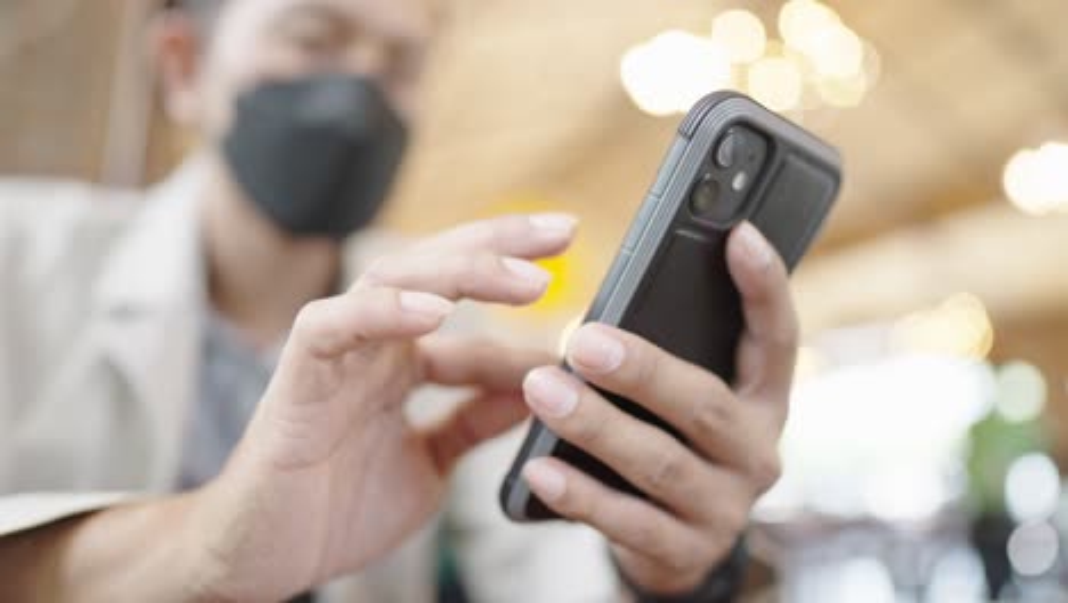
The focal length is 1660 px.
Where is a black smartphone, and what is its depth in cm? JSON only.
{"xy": [692, 252], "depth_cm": 51.5}
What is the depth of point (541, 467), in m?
0.51
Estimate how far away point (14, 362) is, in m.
0.68
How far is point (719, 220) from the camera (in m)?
0.52
